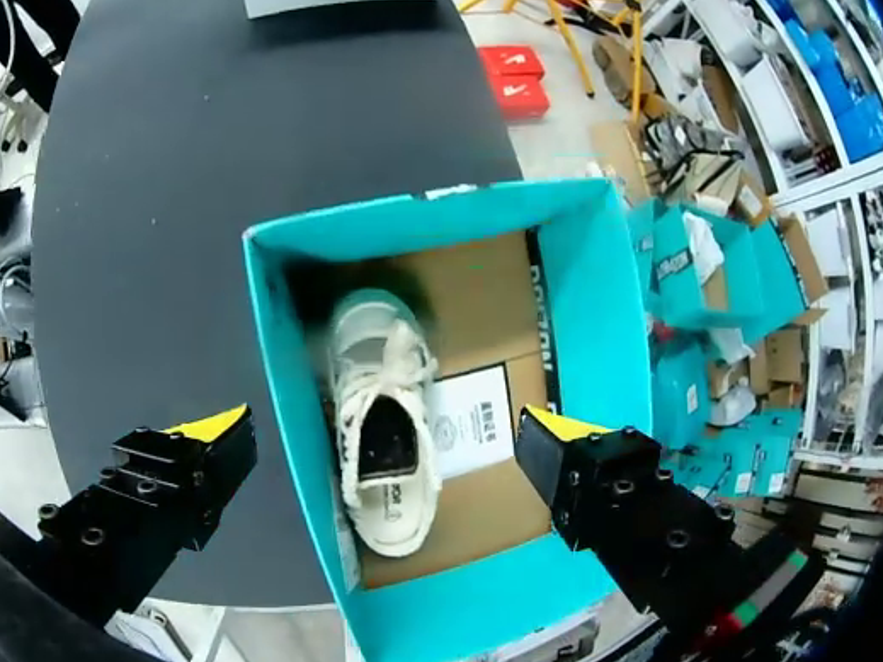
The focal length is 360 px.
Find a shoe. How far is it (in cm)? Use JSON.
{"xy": [363, 354], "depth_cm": 30.4}
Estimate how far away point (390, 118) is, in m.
0.394
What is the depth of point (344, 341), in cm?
30.6
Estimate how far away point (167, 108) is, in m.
0.359
